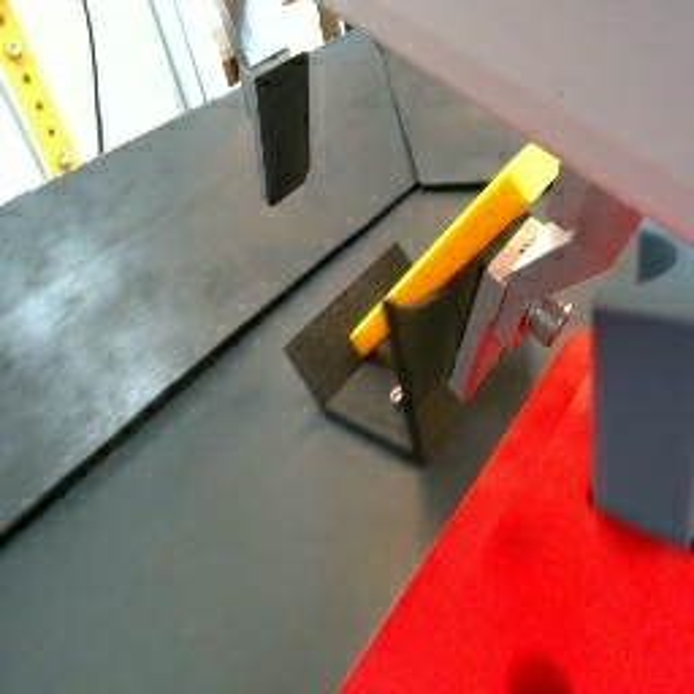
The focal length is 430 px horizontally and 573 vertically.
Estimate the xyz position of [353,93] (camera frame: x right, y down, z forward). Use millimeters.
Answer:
(19, -253, 556)

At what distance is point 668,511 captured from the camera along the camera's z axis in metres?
0.106

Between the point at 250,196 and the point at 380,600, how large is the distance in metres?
0.354

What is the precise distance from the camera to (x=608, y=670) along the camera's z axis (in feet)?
0.311

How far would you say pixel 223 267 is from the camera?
1.340ft

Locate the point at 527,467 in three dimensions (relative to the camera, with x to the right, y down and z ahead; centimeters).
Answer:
(6.1, 2.9, 13.8)

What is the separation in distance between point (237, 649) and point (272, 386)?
0.524 feet

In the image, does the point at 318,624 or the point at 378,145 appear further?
the point at 378,145

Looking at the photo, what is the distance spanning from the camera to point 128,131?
20.25 inches

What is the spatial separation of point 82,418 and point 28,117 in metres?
0.262

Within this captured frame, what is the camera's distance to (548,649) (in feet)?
0.332

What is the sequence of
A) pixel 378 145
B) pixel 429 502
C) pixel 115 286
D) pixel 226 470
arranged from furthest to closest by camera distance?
1. pixel 378 145
2. pixel 115 286
3. pixel 226 470
4. pixel 429 502

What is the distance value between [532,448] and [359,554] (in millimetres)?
92

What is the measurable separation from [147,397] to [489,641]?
1.014 feet

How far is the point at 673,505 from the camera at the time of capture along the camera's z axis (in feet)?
0.343

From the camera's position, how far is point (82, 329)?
0.351 meters

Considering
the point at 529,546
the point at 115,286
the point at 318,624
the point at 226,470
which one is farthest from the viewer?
the point at 115,286

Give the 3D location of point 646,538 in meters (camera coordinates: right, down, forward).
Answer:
(0.082, 0.038, 0.112)

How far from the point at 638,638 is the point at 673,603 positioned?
1.2 centimetres

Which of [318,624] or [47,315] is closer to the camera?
[318,624]

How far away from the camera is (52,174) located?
44.0cm

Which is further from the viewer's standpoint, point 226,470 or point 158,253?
point 158,253

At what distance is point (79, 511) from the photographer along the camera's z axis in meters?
0.293
